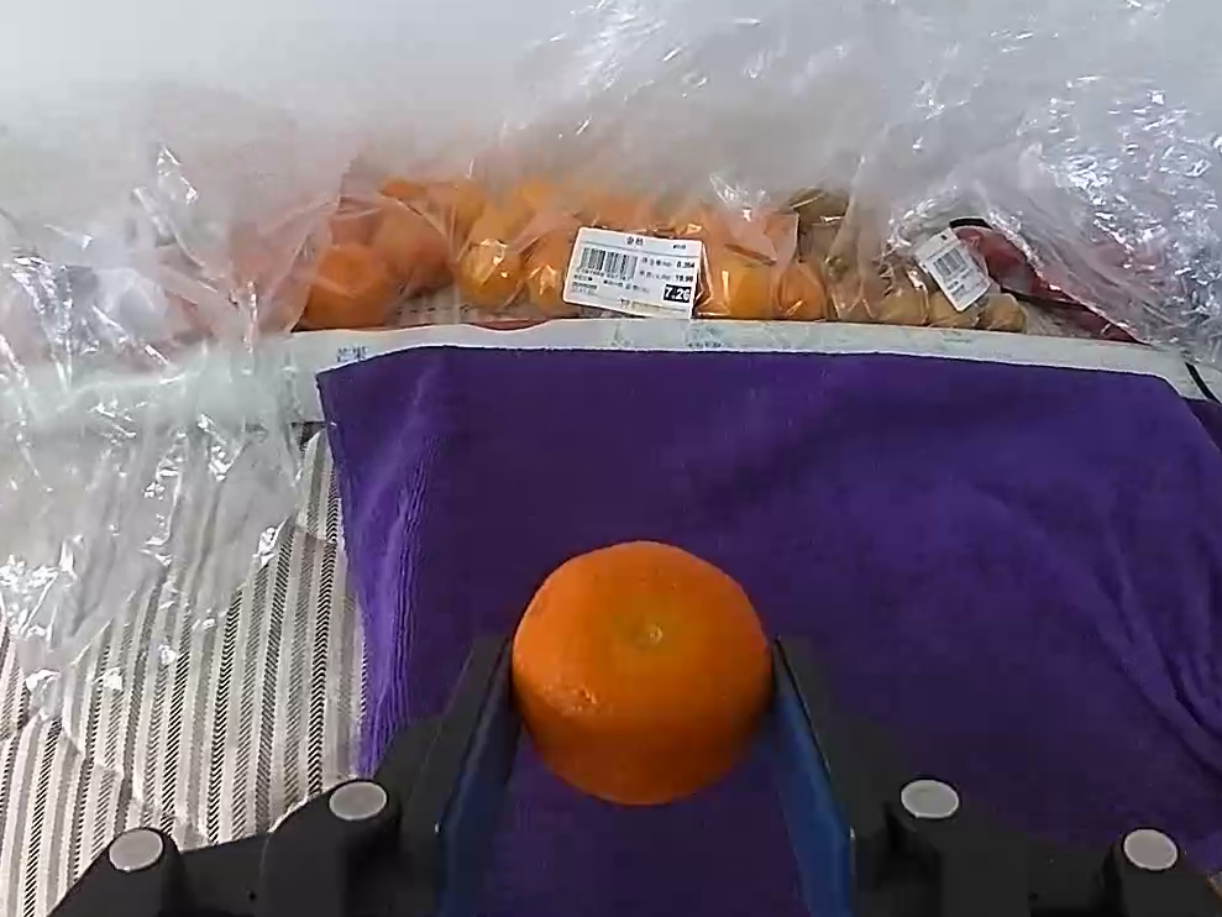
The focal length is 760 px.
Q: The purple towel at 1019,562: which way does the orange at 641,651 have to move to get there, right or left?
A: Right.
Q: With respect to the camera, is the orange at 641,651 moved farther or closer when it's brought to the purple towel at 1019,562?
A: Farther.
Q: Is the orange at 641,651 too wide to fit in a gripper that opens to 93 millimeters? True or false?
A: False.
